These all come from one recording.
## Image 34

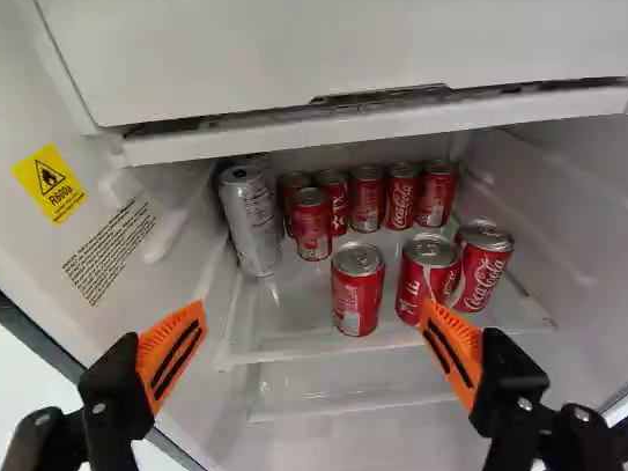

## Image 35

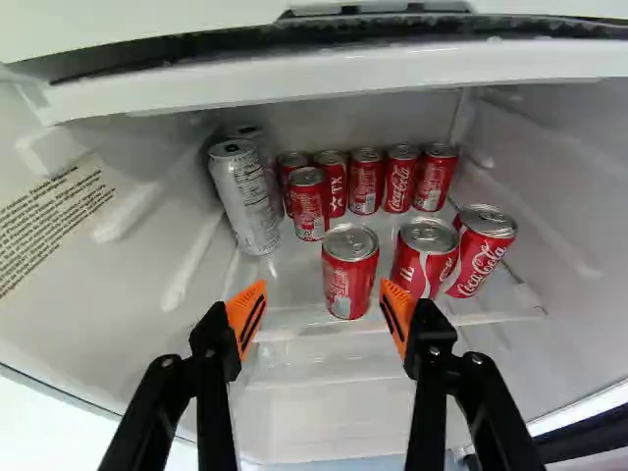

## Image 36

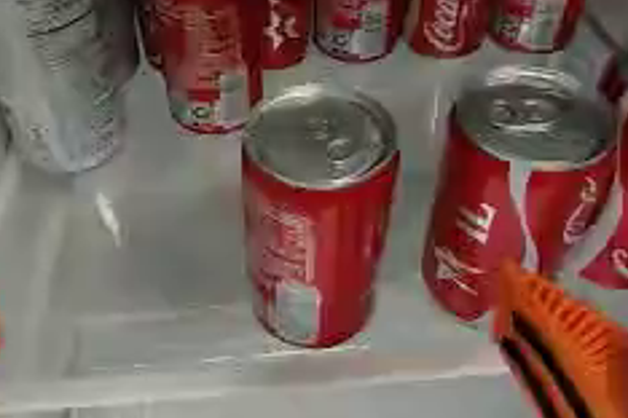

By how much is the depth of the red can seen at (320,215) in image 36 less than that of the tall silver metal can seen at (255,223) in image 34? 14.7 centimeters
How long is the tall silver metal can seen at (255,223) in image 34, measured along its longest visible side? Approx. 15.9 centimeters
